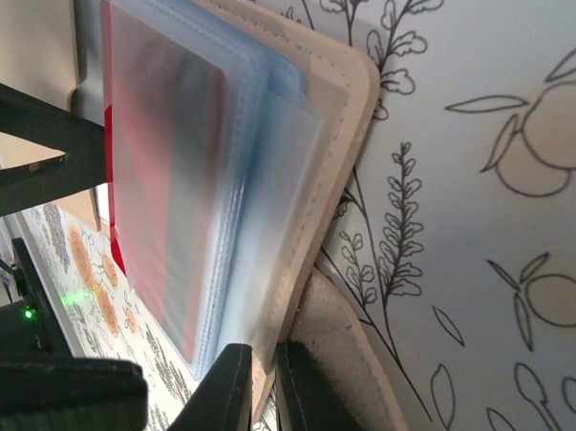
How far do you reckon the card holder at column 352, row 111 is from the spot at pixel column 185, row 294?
6.6 cm

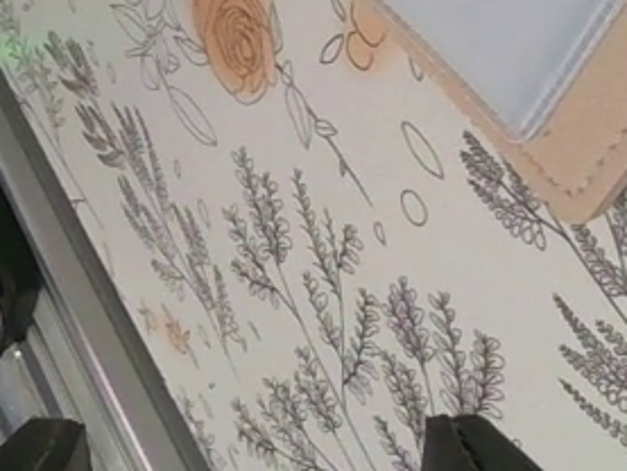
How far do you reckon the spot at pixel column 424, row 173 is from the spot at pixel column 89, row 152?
14.0 cm

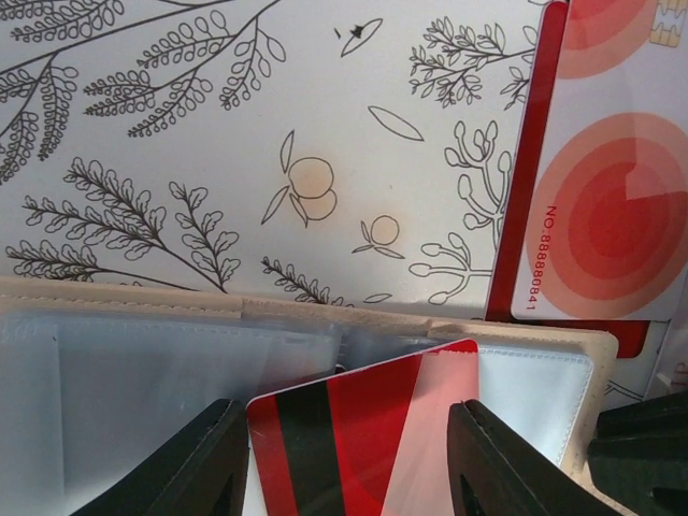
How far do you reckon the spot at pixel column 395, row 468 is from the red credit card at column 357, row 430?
1.6 cm

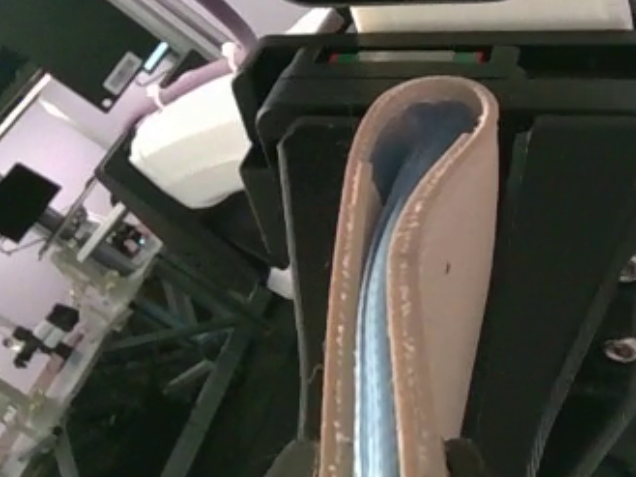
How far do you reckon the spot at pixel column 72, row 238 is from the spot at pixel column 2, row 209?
31.3 cm

